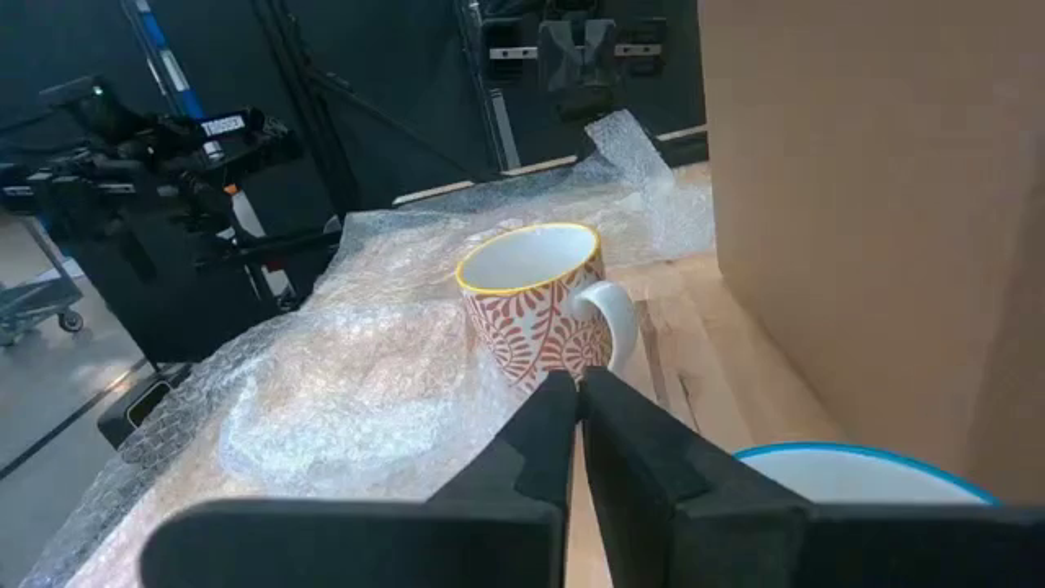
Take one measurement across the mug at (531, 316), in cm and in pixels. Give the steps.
Actual size ~ 7.5 cm
Endpoints: (482, 341), (603, 280)
Size in the image = sqrt((603 - 482)**2 + (341 - 280)**2) = 136 px
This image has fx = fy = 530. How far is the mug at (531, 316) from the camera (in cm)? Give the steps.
Depth = focal length * actual size / size in the image = 530 * 7.5 / 136 = 29.2 cm
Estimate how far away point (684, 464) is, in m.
0.07
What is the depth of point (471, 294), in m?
0.28
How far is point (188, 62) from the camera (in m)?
1.54
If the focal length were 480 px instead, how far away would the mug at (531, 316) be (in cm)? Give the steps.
Depth = focal length * actual size / size in the image = 480 * 7.5 / 136 = 26.5 cm
